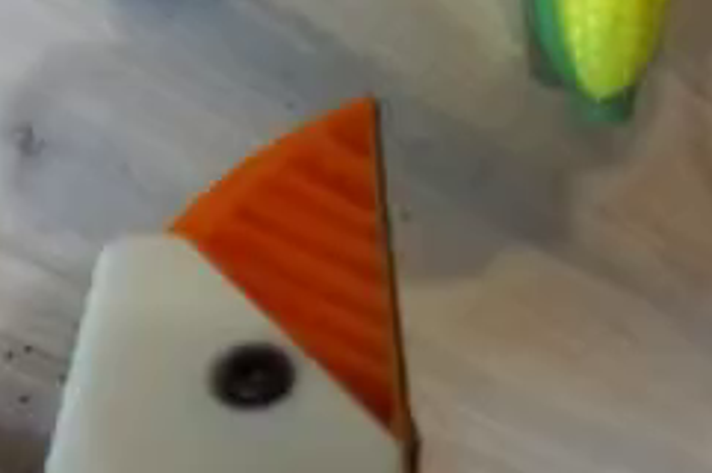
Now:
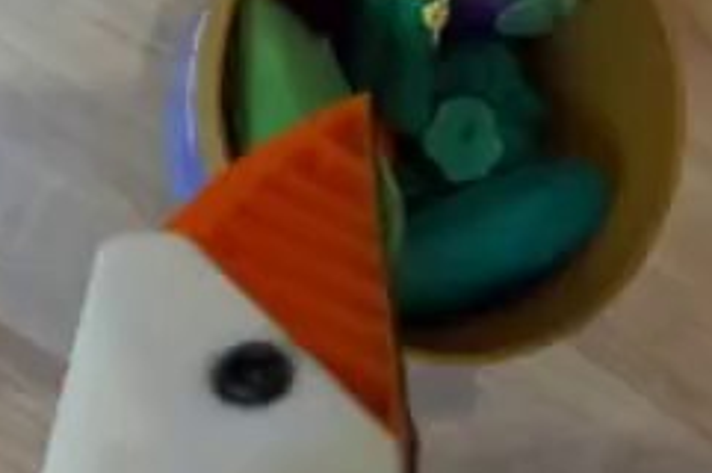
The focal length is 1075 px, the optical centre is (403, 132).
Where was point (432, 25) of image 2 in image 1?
out of view
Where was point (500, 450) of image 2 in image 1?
out of view
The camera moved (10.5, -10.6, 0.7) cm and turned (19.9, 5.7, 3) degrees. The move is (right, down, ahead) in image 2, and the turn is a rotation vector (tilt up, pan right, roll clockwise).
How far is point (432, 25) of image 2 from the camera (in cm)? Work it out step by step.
In image 1: out of view, so can't triangulate
Depth by eye ≈ 29.8 cm
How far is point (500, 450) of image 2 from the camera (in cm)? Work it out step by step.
In image 1: out of view, so can't triangulate
Depth by eye ≈ 38.3 cm
